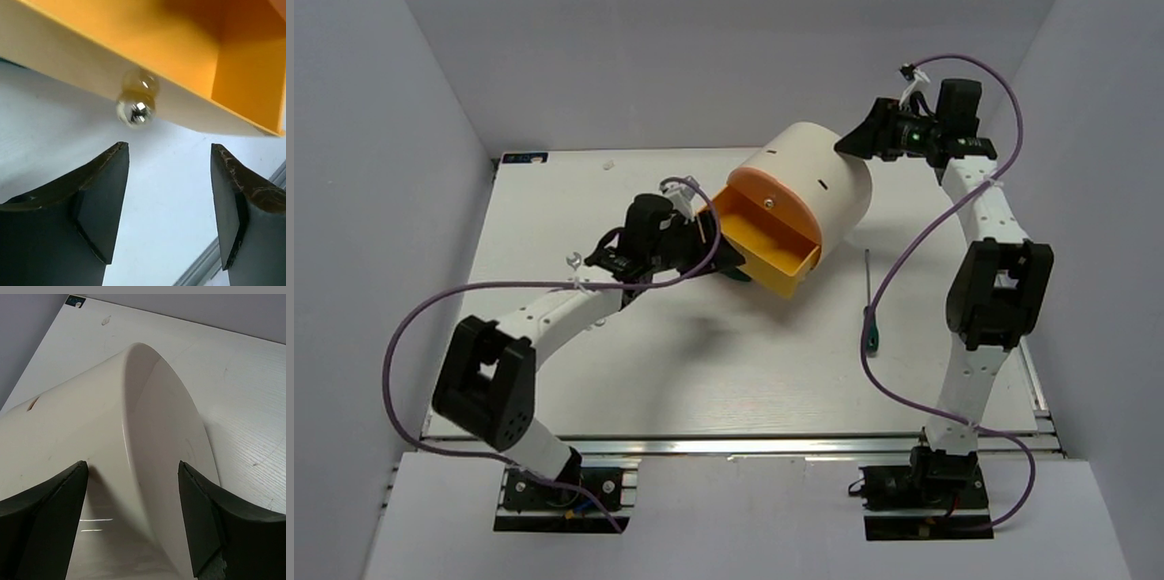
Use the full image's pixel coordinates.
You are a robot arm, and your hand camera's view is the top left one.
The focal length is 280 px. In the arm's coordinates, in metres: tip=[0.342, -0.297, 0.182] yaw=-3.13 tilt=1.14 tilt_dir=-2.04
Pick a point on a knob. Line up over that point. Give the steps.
Knob: pixel (136, 110)
Going straight down, the gripper lands at: (51, 141)
Offset right in the picture: about -0.008 m, ignoring height (the point only appears right of the landing spot because of the viewpoint)
Offset up in the picture: about 0.021 m
Picture right, in the arm's axes = (cos(yaw), sin(yaw)) = (cos(-3.13), sin(-3.13)) = (-1.000, -0.012)
Picture up, in the arm's axes = (-sin(yaw), cos(yaw)) = (0.012, -1.000)
Move = offset right * picture right + offset up * picture up = -0.008 * (-1.000, -0.012) + 0.021 * (0.012, -1.000) = (0.008, -0.021) m
New position = tip + move = (0.342, -0.297) + (0.008, -0.021) = (0.350, -0.318) m
Length of the move = sqrt(0.008^2 + (-0.021)^2) = 0.022 m
Lined up before moving (within 0.02 m)? 0.022 >= 0.02, so no
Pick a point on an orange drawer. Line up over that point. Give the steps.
Orange drawer: pixel (170, 28)
Going straight down, the gripper lands at: (51, 141)
Offset right in the picture: about 0.063 m
Offset up in the picture: about 0.099 m
Picture right, in the arm's axes = (cos(yaw), sin(yaw)) = (cos(-3.13), sin(-3.13)) = (-1.000, -0.012)
Picture up, in the arm's axes = (-sin(yaw), cos(yaw)) = (0.012, -1.000)
Move = offset right * picture right + offset up * picture up = 0.063 * (-1.000, -0.012) + 0.099 * (0.012, -1.000) = (-0.062, -0.100) m
New position = tip + move = (0.342, -0.297) + (-0.062, -0.100) = (0.280, -0.397) m
Length of the move = sqrt((-0.062)^2 + (-0.100)^2) = 0.118 m
Lined up before moving (within 0.02 m)? 0.118 >= 0.02, so no
